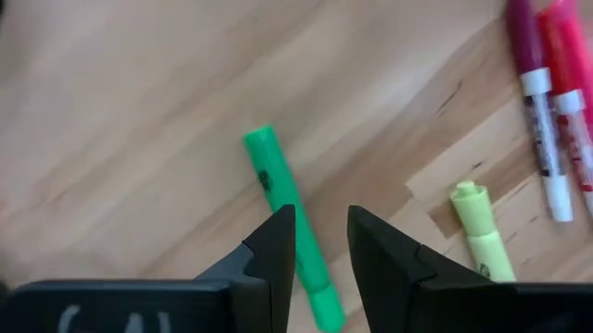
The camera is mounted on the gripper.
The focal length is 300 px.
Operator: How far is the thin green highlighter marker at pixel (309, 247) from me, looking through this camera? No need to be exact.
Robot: 17 centimeters
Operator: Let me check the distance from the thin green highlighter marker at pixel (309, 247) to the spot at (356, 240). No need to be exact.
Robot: 8 centimeters
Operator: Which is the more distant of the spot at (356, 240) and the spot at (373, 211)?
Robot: the spot at (373, 211)
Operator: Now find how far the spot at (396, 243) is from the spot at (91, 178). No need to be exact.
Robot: 18 centimeters
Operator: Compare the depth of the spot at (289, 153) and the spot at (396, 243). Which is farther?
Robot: the spot at (289, 153)
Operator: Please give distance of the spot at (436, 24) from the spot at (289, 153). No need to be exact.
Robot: 11 centimeters
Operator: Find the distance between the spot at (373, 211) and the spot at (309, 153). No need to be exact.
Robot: 5 centimeters
